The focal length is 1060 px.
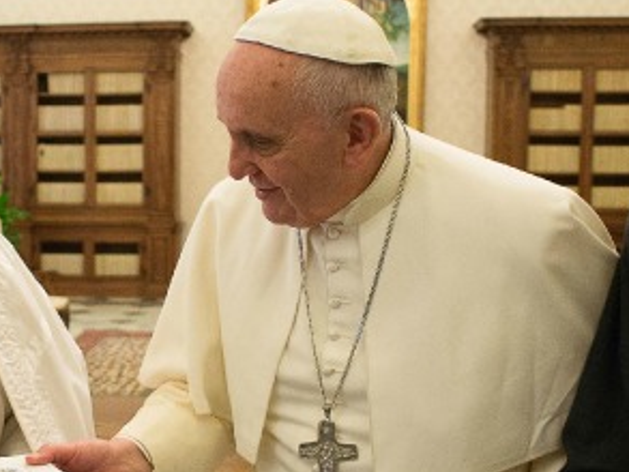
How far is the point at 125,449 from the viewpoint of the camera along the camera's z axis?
1.96 meters

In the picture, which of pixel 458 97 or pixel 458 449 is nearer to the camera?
pixel 458 449

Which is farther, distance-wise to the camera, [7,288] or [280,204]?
[7,288]

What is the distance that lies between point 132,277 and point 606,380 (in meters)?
10.2

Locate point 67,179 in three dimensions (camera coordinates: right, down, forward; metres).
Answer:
(-2.66, -0.61, 11.49)

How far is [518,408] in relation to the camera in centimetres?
185

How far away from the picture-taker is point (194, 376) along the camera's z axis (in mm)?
2066

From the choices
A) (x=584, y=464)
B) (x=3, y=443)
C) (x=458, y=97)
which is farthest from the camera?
(x=458, y=97)

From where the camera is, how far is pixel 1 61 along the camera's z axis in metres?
11.3

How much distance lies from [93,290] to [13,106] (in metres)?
2.11

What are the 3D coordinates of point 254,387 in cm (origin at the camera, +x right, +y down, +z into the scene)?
(-11, 28, 195)

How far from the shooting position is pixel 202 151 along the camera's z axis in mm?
11539

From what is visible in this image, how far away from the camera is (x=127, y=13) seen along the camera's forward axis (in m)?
11.6

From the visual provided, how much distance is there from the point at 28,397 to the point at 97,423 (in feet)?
5.26

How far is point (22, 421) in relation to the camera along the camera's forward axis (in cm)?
208

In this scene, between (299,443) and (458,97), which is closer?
(299,443)

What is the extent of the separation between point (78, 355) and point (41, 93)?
31.1 feet

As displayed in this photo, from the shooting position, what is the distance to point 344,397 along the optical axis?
191 cm

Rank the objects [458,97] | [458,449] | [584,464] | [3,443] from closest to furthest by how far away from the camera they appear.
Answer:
[584,464], [458,449], [3,443], [458,97]

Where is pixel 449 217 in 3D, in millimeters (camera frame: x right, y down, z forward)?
(249, -32, 1972)

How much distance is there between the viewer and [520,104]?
10.8m

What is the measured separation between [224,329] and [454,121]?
9.57 meters

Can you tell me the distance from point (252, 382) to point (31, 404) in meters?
0.49
